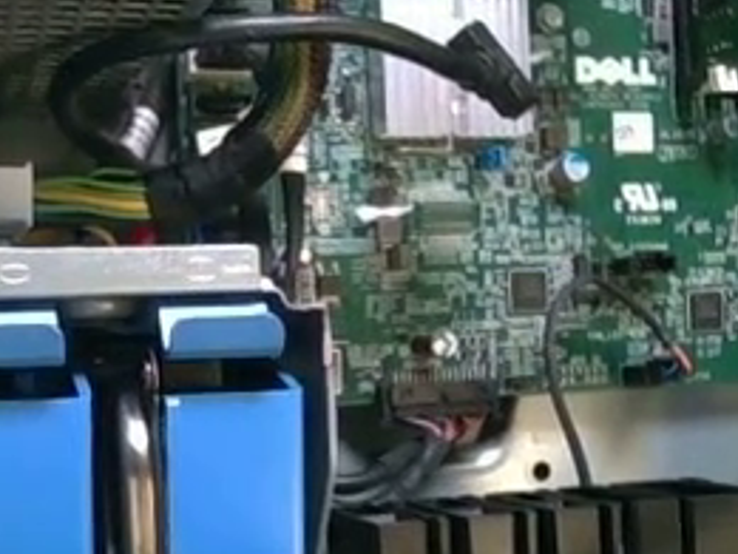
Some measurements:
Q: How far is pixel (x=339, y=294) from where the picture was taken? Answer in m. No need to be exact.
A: 0.31 m
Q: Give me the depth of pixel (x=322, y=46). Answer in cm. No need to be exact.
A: 23 cm
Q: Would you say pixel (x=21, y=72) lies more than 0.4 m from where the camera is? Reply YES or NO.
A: NO
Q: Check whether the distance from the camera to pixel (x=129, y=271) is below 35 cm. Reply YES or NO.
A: YES
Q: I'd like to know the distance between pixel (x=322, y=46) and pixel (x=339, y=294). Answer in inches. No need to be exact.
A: 4 in
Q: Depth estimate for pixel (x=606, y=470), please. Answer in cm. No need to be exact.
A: 36 cm
